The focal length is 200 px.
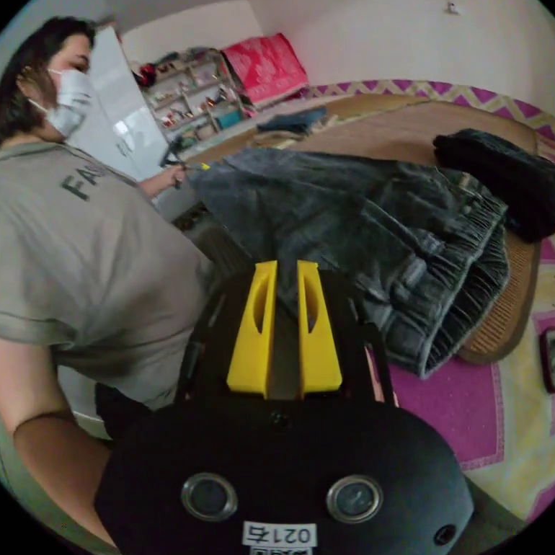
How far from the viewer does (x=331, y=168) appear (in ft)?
1.764

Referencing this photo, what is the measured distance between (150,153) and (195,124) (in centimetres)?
79.8

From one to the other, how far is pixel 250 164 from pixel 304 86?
7.950ft

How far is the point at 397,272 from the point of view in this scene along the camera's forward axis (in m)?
0.249

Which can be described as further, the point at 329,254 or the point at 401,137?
the point at 401,137

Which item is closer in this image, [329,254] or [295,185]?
[329,254]

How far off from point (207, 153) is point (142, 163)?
3.981 feet

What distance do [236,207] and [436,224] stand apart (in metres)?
0.499

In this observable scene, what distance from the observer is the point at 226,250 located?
0.662m

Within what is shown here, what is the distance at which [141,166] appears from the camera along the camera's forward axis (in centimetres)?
179.3

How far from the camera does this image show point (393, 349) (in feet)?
0.674

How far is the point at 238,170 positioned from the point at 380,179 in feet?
1.832

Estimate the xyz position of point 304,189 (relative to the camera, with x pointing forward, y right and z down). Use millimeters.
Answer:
(447, 62, -206)

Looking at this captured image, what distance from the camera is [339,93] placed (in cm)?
171.4

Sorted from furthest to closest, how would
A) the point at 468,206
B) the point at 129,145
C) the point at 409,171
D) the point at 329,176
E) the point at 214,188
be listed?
the point at 129,145 > the point at 214,188 > the point at 329,176 > the point at 409,171 > the point at 468,206

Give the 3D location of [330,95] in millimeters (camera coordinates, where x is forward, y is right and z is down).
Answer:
(1827, 628, -2215)

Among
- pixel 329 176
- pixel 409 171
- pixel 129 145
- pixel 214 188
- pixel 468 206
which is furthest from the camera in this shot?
pixel 129 145

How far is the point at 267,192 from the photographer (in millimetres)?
527

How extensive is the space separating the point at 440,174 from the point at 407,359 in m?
0.409

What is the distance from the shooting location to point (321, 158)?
0.611 metres

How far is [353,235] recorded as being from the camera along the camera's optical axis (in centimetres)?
32.0

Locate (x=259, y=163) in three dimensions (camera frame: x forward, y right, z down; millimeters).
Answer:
(728, -74, -445)

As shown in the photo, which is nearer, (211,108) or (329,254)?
(329,254)
